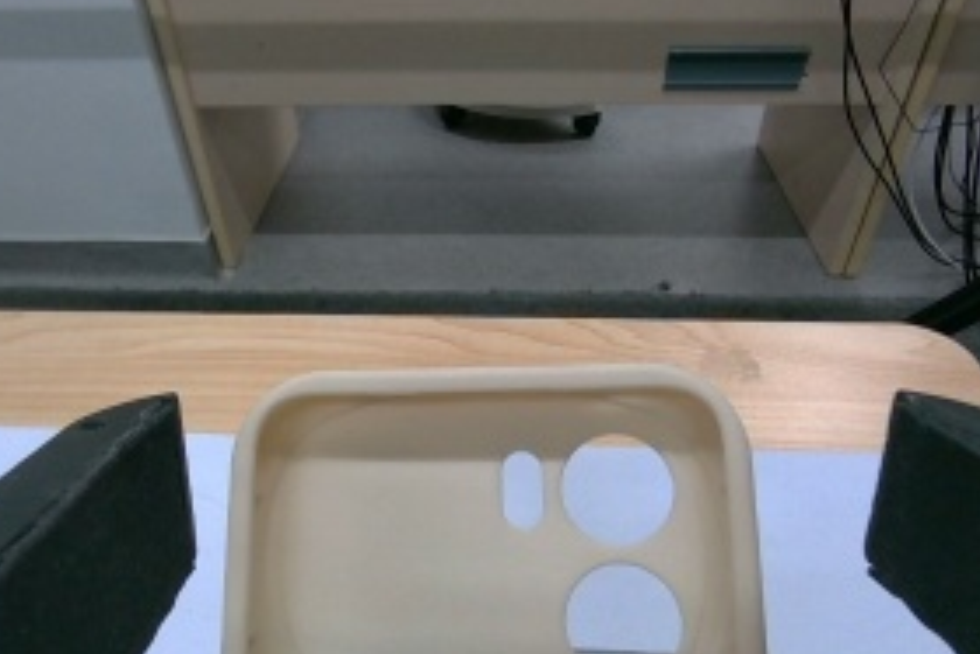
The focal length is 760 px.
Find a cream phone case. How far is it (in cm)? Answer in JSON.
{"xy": [495, 641], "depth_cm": 12.1}
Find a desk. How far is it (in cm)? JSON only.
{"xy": [512, 47], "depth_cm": 117.9}
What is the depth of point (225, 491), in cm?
24.7
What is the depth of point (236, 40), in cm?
120.8
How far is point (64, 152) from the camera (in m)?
1.320
